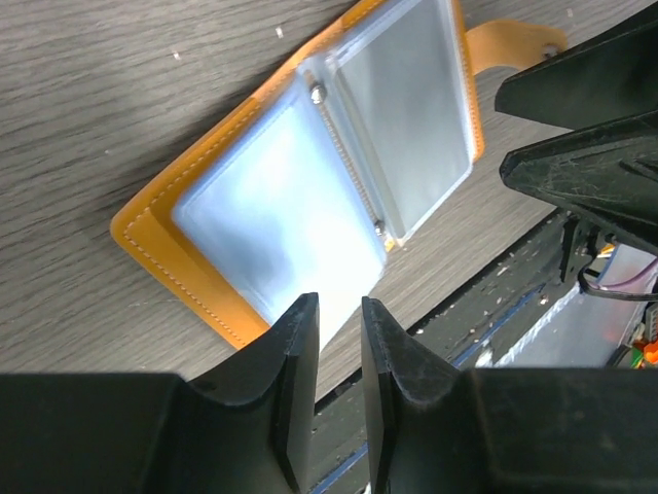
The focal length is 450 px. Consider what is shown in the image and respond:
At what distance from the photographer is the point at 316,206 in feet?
0.539

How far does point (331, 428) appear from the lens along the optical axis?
0.819 ft

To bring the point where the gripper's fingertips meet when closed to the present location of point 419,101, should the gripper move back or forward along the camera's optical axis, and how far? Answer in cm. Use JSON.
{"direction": "forward", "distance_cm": 2.8}

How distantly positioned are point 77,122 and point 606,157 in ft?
0.497

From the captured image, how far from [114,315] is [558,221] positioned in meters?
0.332

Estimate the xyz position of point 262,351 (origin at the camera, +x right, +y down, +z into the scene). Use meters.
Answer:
(-0.014, 0.022, 0.094)

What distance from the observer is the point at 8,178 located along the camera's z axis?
4.38 inches

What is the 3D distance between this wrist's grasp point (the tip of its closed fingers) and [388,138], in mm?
70

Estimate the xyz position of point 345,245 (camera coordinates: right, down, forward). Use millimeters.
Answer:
(7, -1, 184)

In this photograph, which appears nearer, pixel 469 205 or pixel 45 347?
pixel 45 347

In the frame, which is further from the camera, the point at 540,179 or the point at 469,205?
the point at 469,205

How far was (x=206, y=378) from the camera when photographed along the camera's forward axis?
0.262ft

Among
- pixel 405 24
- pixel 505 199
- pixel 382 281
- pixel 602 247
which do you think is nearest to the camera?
pixel 405 24

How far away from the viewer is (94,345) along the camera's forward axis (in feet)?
0.464

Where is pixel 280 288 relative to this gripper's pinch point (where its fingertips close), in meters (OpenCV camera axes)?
(-0.020, -0.004, 0.012)

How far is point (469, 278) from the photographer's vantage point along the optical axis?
0.289 m

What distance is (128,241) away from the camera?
12.5 cm

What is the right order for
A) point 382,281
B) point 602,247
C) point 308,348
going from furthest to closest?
point 602,247 > point 382,281 > point 308,348

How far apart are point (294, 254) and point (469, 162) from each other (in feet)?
0.355

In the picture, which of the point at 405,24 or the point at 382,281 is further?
the point at 382,281

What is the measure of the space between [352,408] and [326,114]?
0.172 metres

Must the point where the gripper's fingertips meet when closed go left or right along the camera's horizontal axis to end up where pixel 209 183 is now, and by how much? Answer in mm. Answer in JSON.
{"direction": "left", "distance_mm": 36}

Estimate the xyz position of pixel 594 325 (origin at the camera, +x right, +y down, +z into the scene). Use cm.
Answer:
(34.1, 10.1, 55.3)

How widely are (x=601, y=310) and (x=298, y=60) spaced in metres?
0.555

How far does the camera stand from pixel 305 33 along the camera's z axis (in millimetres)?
147

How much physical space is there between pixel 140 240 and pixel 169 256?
0.010 m

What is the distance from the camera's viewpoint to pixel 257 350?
0.094 m
